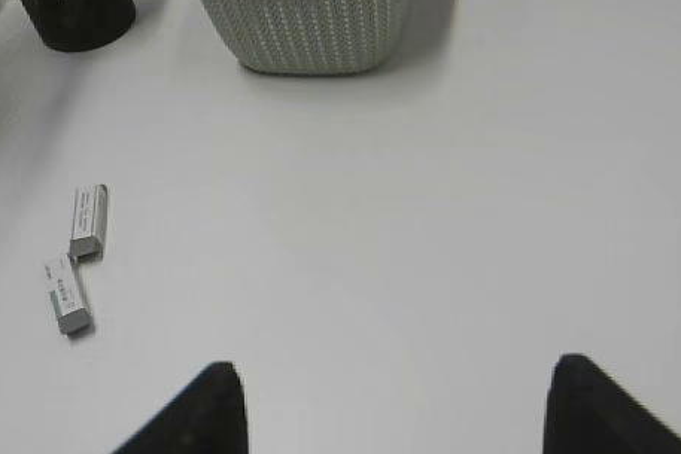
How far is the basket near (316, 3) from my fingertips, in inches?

15.9 in

